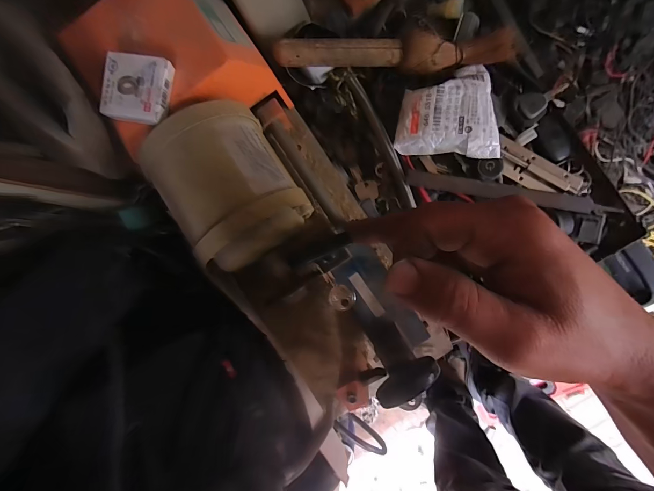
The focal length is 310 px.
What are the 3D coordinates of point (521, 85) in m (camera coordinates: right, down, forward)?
(0.207, -0.171, 0.336)

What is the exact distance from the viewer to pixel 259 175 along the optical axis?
24.3 centimetres

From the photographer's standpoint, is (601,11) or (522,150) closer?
(522,150)

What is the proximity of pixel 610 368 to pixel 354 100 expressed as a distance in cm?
31.5

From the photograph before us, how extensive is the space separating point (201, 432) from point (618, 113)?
1.082 metres

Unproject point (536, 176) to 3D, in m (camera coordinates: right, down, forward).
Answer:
(0.230, -0.076, 0.345)

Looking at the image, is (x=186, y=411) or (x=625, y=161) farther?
(x=625, y=161)

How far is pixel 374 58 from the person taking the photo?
317 mm

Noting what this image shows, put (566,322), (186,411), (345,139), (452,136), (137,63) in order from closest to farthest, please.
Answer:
1. (566,322)
2. (186,411)
3. (137,63)
4. (452,136)
5. (345,139)

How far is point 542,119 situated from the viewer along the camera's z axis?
0.341 metres

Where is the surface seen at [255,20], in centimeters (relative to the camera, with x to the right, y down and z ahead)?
(-6.7, -21.2, 29.6)

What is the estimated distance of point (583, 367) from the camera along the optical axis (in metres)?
0.127

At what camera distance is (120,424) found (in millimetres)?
161

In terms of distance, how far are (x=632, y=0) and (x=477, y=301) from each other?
3.611 feet

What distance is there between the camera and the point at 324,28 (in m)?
0.334

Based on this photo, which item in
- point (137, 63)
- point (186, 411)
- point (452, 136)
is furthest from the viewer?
point (452, 136)

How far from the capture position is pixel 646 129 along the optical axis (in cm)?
77.5

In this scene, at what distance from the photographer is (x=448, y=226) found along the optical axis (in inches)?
5.44

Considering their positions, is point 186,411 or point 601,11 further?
point 601,11

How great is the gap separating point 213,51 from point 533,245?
0.255m

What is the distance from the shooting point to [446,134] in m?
0.321

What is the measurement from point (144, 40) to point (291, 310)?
270 millimetres

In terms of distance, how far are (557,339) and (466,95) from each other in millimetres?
275
